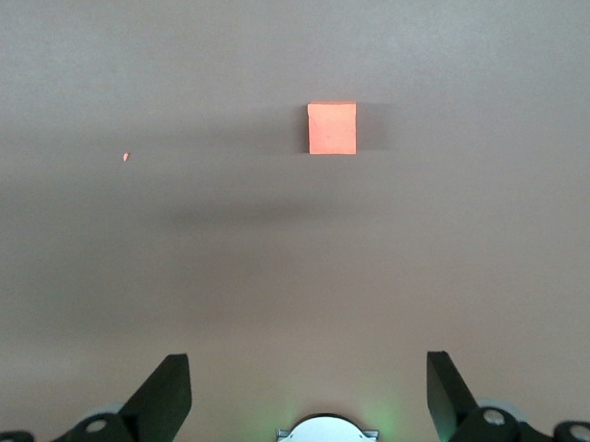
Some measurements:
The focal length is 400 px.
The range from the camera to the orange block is 0.519 m.
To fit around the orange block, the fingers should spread 0.059 m.
